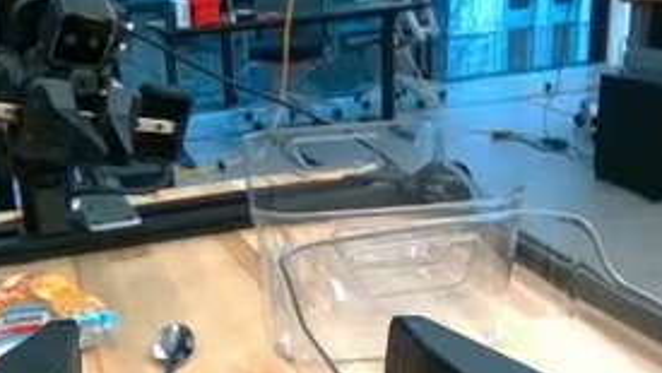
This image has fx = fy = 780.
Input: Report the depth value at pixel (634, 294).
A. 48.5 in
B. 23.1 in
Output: B
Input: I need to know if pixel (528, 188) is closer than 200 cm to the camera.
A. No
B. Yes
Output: A
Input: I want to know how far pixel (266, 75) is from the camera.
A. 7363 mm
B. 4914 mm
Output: B
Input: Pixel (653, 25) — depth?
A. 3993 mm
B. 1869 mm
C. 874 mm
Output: A
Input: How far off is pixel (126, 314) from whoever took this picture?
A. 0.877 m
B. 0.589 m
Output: B
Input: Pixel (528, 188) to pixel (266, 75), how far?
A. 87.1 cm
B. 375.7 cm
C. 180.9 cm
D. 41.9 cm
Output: C
